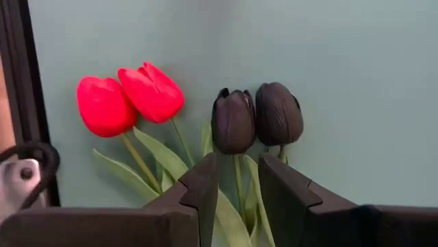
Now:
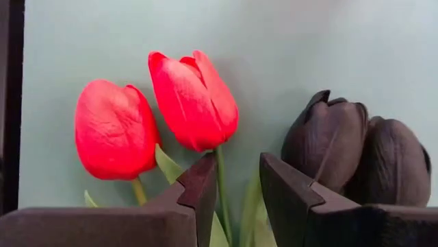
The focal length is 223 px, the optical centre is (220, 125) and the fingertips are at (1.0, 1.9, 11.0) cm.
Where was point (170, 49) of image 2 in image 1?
[133, 60]
